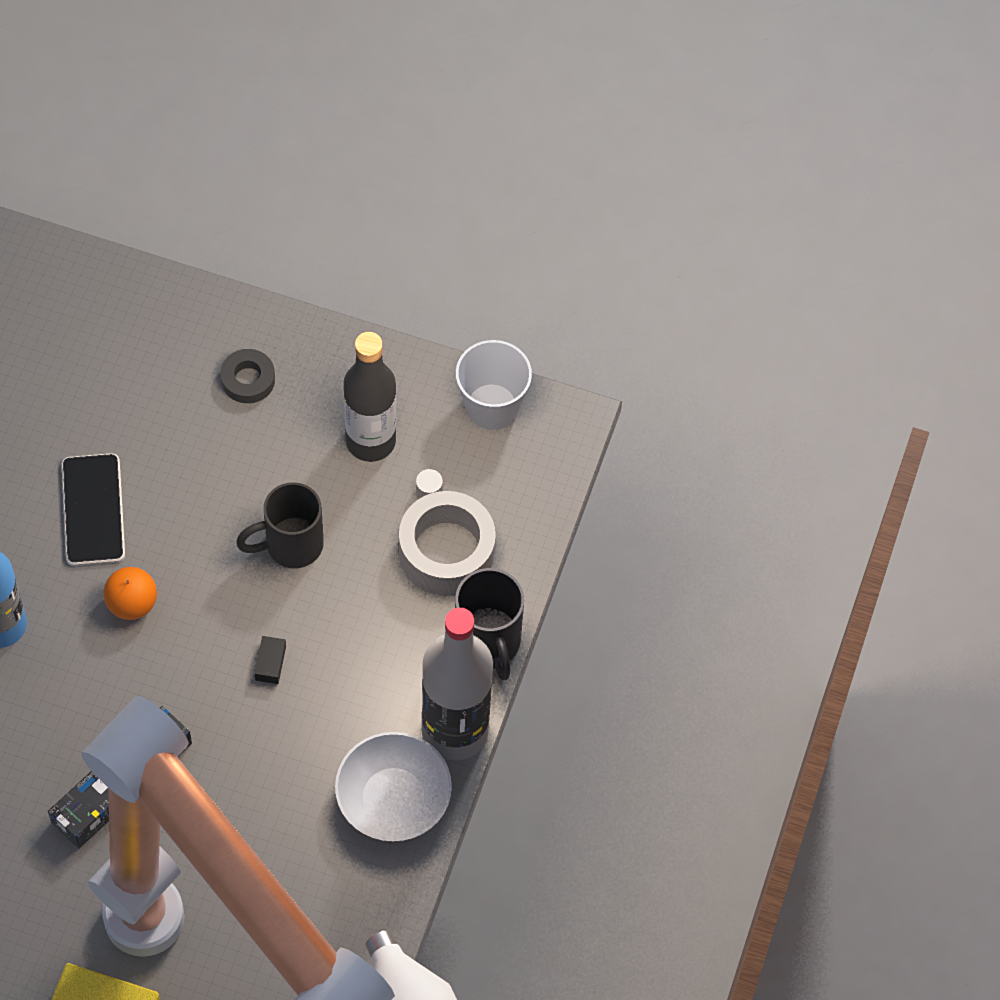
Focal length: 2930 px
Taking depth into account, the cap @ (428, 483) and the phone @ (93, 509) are thirty-nine centimetres apart.
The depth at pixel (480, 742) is three hundred twenty-nine centimetres.
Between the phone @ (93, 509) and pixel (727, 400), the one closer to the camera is the phone @ (93, 509).
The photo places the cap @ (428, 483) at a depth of three hundred forty-three centimetres.
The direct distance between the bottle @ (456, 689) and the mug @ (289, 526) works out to thirty-nine centimetres.
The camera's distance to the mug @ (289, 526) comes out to three hundred forty-two centimetres.
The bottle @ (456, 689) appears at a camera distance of three hundred thirteen centimetres.
